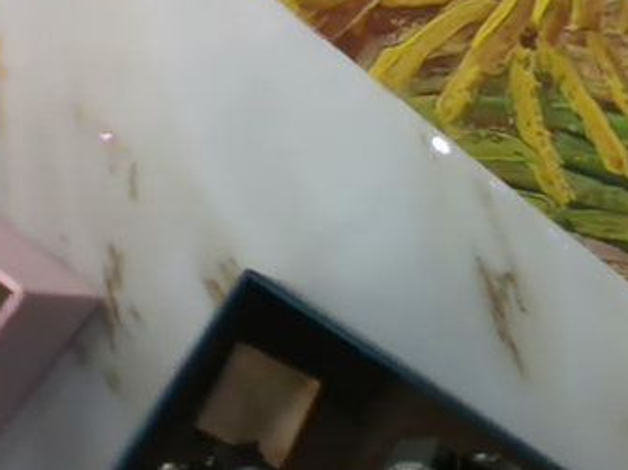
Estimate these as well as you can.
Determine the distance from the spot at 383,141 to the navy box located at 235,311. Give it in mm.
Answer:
82 millimeters
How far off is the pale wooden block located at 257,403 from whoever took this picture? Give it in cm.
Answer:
29.2 centimeters
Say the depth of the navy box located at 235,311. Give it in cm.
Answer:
29.1 centimeters
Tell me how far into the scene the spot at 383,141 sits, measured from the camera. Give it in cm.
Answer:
30.9 centimeters
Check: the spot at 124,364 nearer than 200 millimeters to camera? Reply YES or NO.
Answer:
NO
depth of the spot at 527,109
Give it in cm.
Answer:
30.7 centimeters
